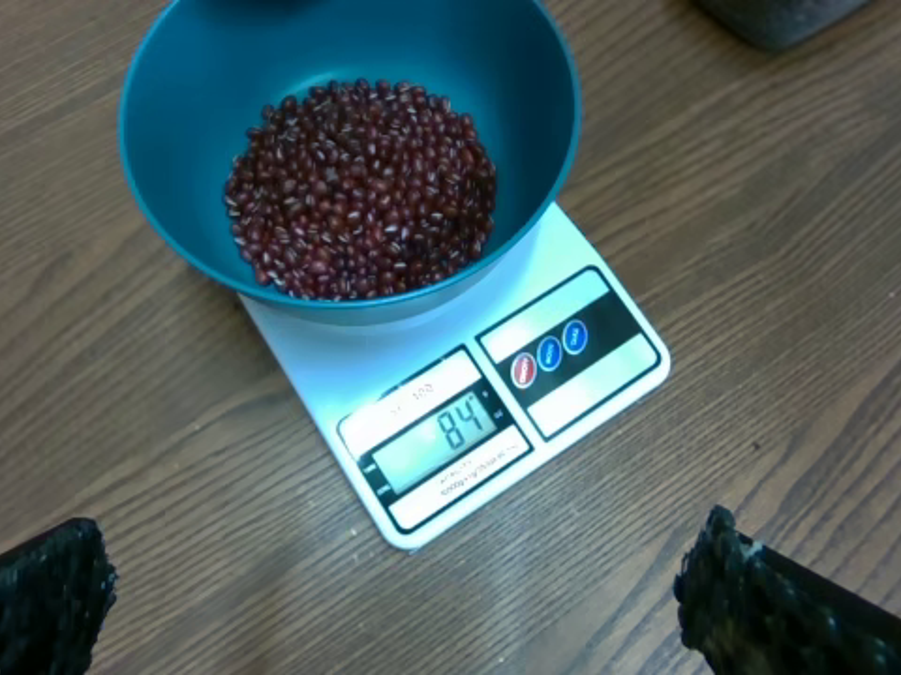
Input: Give me the in-plane correction for aiming the gripper at the bowl at x=231, y=55. Measure in cm.
Output: 7.6 to the left, 6.7 up
Input: What is the projected distance from the fingertips to the display at x=457, y=424 along the approach direction? Measure in cm. Just the number.
Output: 15.0
Input: What's the depth to the bowl at x=231, y=55? Measure in cm. Just the number.
Output: 26.3
Input: The gripper needs to line up with the display at x=457, y=424; what side-to-side move does that take? Measure in cm.
Output: 2.2 to the right
